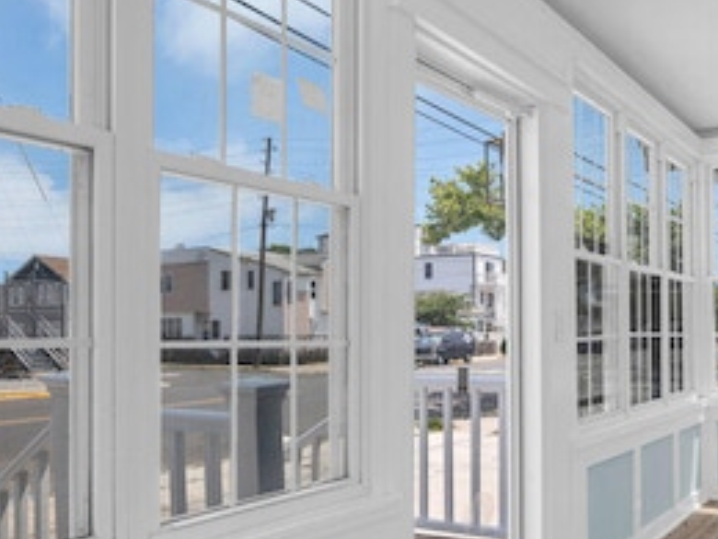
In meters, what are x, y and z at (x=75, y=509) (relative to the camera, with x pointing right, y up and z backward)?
(-0.58, -0.51, -1.74)

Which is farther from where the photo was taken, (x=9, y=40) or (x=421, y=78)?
(x=421, y=78)

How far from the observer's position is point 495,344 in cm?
424

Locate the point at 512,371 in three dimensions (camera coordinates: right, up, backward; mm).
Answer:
(670, -446, -3438)

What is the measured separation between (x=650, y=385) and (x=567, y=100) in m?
1.92

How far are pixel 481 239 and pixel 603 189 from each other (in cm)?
70

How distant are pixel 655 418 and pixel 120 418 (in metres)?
3.57

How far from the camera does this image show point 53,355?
171 cm

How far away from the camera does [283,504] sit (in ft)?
7.03

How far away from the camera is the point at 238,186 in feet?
6.91

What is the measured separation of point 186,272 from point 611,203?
2.88m

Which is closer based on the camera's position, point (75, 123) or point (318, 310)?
point (75, 123)

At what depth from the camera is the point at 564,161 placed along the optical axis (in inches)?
143

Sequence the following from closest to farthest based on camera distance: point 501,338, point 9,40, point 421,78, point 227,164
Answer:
point 9,40 < point 227,164 < point 421,78 < point 501,338

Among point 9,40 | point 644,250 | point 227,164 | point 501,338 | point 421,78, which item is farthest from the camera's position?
point 644,250

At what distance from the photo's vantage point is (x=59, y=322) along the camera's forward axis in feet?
5.66

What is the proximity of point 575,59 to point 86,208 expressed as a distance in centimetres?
271

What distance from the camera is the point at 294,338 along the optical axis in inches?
88.5

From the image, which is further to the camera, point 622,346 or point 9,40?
point 622,346

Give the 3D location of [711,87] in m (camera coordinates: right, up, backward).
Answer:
(2.09, 1.07, -4.70)

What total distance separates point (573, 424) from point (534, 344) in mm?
482

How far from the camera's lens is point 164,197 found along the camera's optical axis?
195 cm

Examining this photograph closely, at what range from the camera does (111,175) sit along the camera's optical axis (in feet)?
5.92
